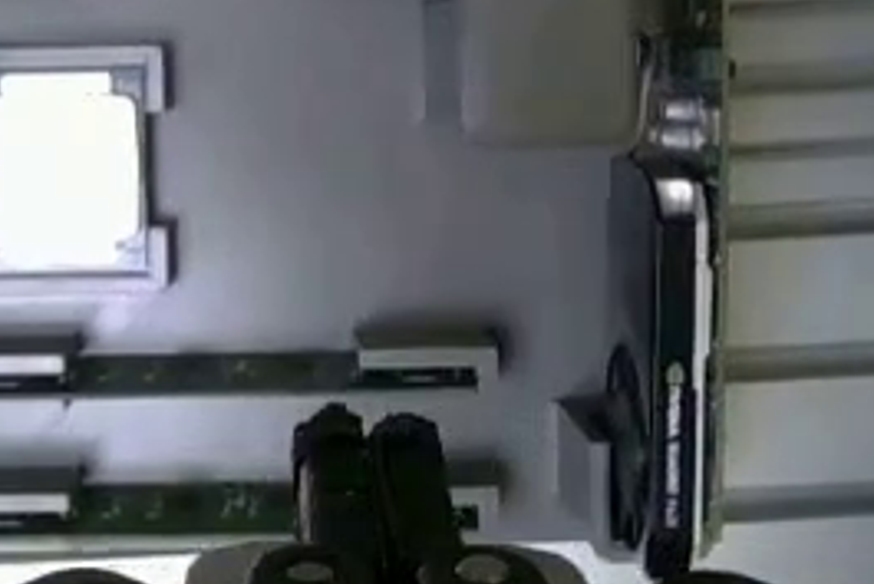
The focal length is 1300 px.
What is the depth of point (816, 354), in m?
0.358
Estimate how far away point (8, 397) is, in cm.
32.6
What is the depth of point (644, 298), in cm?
28.3
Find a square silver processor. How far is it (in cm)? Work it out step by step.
Location: (57, 117)
Endpoints: (62, 47), (62, 295)
Span in pixels = 295 − 47 = 248 px
True span ≈ 6.5 cm
Depth = focal length × true span ÷ span in pixels = 1300 × 6.5 ÷ 248 = 34.1 cm
